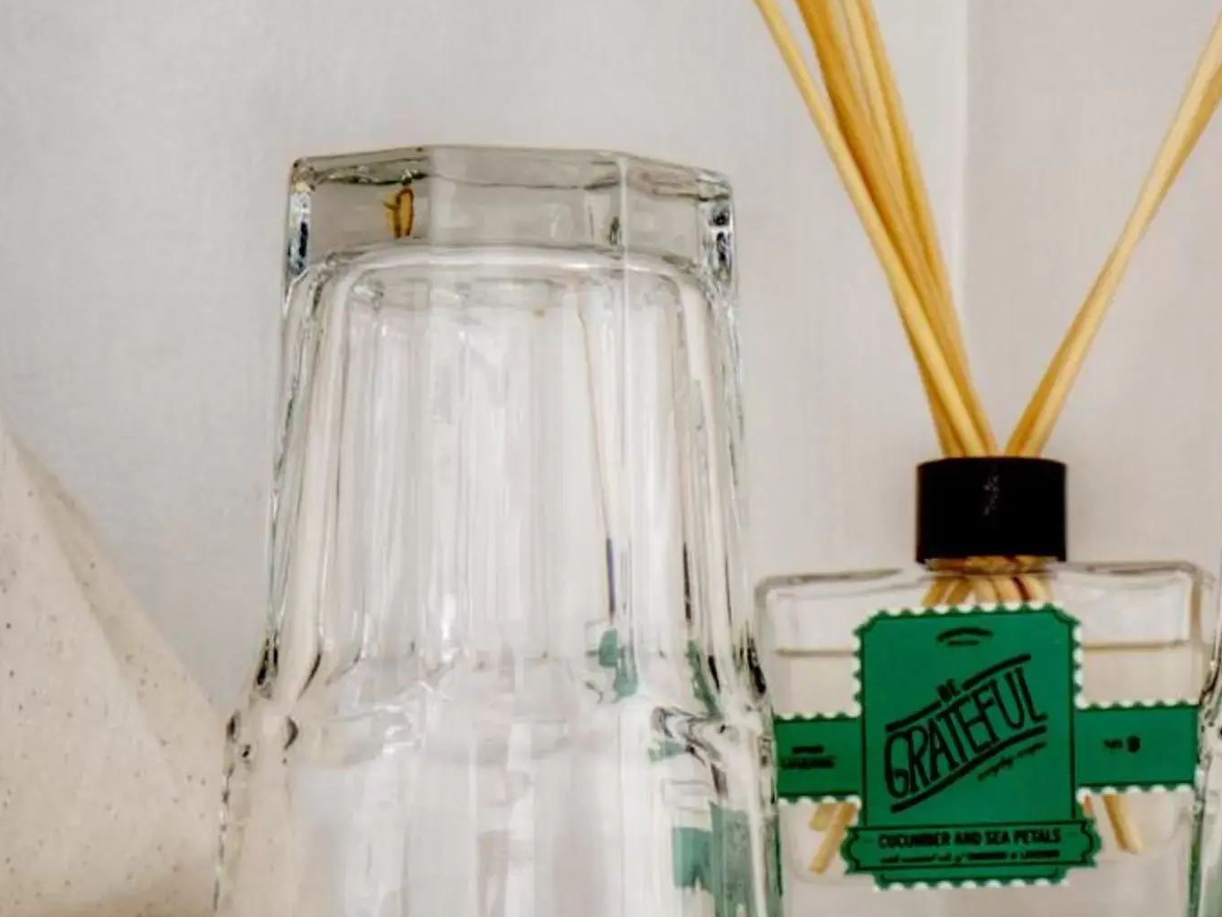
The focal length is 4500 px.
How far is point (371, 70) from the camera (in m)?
0.793
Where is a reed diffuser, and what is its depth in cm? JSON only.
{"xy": [995, 627], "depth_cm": 71.7}
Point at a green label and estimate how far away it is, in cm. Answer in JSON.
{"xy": [976, 749], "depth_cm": 71.8}
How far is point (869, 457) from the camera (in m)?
0.863
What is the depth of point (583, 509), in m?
0.621
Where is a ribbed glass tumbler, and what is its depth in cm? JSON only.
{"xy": [507, 602], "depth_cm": 61.4}
